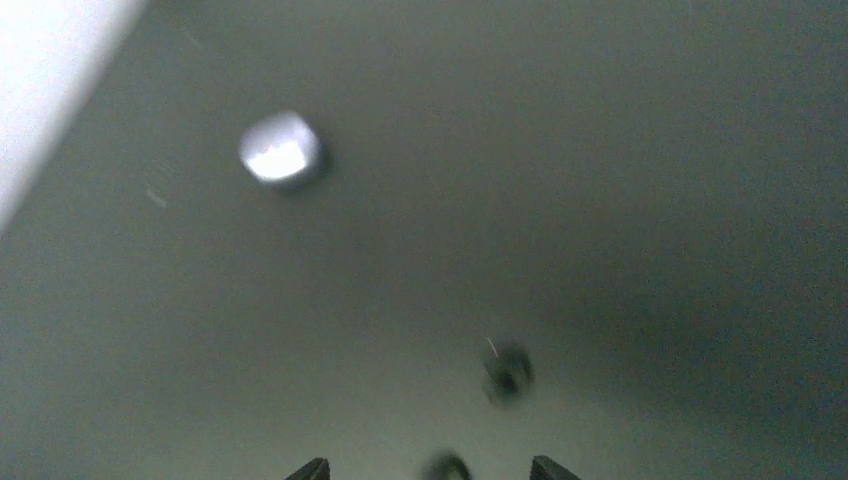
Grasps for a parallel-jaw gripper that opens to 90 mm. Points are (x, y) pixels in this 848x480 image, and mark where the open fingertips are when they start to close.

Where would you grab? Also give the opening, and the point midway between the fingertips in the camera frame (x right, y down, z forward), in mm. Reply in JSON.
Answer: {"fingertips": [[252, 201], [322, 111]], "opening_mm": 90, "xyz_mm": [-103, -67, 339]}

